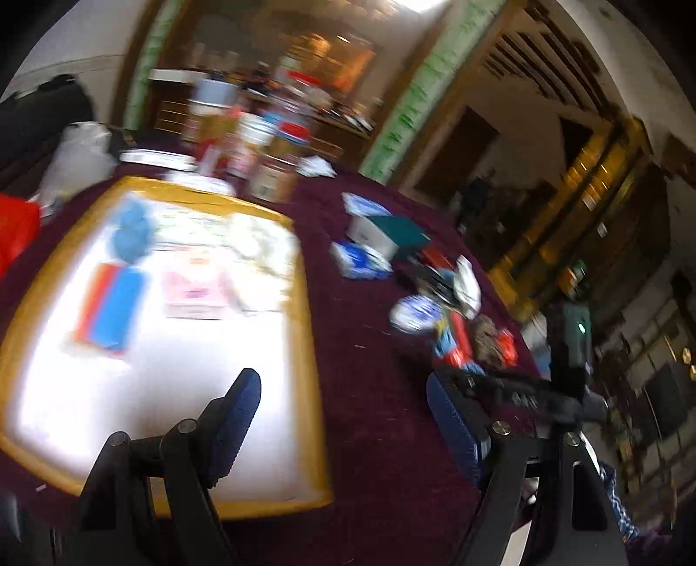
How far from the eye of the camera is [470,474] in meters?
0.063

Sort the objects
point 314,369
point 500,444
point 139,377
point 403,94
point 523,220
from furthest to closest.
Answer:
point 523,220
point 403,94
point 314,369
point 139,377
point 500,444

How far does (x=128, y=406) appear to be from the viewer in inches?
5.12

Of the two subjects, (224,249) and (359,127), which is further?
(359,127)

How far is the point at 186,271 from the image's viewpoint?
0.686 ft

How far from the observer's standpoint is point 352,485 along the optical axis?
17.5cm

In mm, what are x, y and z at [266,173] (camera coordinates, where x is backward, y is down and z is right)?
(-373, -197, -121)

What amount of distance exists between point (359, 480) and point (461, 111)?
206.19 inches

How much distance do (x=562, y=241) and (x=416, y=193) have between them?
3172 millimetres

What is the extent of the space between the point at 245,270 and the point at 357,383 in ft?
0.519

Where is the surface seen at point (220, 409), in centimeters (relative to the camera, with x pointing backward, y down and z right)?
(-8.0, 3.8, -4.3)

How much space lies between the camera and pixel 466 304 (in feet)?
1.342

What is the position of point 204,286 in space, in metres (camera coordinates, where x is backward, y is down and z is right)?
(-0.211, -0.012, -0.122)

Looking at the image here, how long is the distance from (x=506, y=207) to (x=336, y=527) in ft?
12.942

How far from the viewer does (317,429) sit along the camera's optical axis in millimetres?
198

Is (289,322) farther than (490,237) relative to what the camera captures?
No

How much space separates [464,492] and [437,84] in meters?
1.645

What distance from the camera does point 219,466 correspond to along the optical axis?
6.2 cm

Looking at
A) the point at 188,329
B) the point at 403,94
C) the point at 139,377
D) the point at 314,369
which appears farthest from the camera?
the point at 403,94

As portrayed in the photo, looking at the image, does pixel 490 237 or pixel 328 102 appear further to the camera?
pixel 490 237

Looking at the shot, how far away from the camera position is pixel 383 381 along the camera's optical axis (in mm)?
269

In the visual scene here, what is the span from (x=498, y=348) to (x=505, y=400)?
0.212 metres

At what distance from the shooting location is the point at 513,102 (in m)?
3.122
